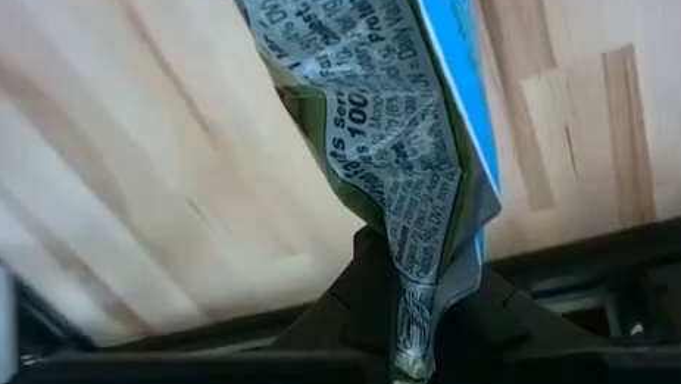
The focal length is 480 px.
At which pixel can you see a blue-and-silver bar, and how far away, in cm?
(389, 103), 7.2 cm

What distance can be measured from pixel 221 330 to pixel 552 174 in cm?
22.2

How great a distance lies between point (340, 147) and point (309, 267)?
19.9 cm

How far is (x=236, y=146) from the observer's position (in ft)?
0.75

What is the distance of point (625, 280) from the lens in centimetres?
21.8

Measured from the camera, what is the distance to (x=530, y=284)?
0.24 metres

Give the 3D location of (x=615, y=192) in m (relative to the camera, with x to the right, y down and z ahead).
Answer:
(0.128, 0.000, 0.214)

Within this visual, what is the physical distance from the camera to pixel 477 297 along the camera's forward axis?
7.2 centimetres

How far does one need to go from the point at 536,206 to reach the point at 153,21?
18.9cm

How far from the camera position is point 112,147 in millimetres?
241

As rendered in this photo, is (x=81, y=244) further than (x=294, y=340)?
Yes

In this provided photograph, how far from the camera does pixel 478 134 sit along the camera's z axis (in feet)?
0.24

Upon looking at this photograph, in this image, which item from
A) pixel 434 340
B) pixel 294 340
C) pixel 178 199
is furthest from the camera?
pixel 178 199

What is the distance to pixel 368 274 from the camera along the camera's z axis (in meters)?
0.08

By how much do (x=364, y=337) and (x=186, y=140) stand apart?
0.19m

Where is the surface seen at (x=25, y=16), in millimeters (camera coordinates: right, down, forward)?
(-131, -73, 205)

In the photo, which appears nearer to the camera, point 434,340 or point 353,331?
point 353,331

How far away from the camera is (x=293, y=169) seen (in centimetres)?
23.3
